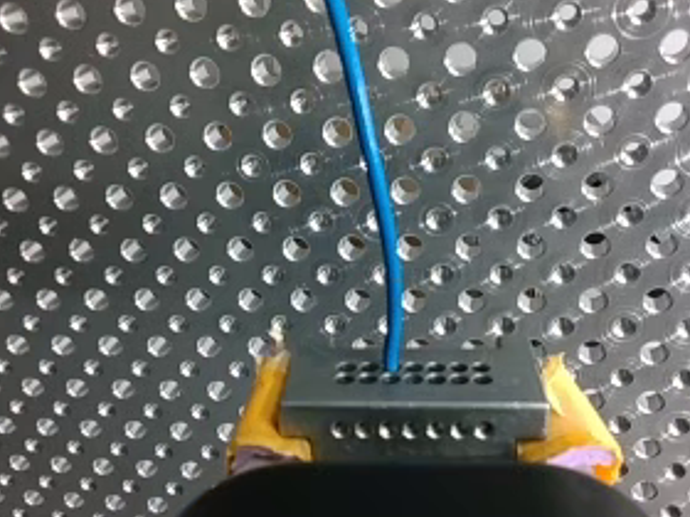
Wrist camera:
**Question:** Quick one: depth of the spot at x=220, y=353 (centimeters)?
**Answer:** It's roughly 28.4 cm from the lens.

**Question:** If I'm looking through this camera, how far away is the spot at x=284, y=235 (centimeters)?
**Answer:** The spot at x=284, y=235 sits about 25.6 cm away.

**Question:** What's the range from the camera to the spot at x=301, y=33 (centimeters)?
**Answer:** 22.6 cm.

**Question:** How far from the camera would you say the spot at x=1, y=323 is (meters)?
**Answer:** Close to 0.301 m.

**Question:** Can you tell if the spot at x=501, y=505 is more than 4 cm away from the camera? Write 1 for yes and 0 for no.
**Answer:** 1

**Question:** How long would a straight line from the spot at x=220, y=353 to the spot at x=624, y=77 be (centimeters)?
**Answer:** Roughly 17.2 cm.

